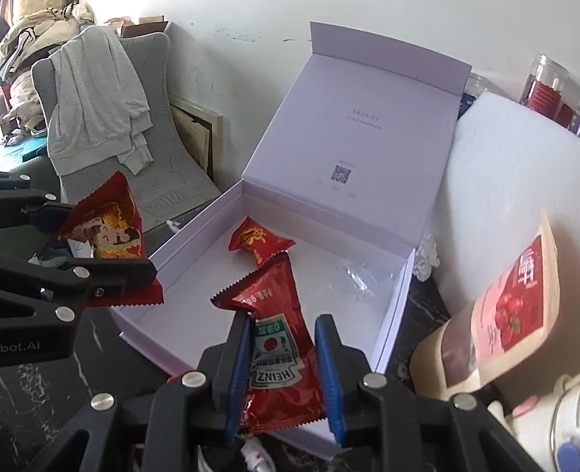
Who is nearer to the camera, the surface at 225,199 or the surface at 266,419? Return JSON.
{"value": "surface at 266,419"}
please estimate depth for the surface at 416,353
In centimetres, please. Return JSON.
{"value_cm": 26.9}
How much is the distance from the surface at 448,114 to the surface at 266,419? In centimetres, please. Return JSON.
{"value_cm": 38.8}
